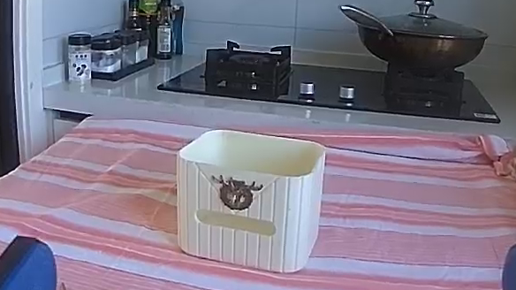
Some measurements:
If the robot was trying to centre the wok at (421, 43), did its aim overshoot to the left?
=> Yes.
Which side, left or right, should the arm veer to deliberately nudge the wok at (421, 43)?
=> Right.
